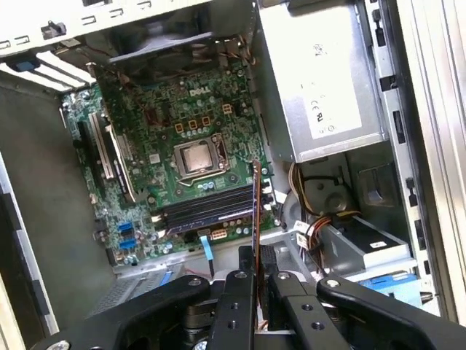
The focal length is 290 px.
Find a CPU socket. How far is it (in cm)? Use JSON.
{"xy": [199, 158], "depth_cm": 38.0}
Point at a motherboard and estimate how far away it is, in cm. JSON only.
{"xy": [167, 149], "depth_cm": 38.5}
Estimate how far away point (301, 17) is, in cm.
23.2
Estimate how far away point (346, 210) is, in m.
0.40
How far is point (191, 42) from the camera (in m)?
0.24
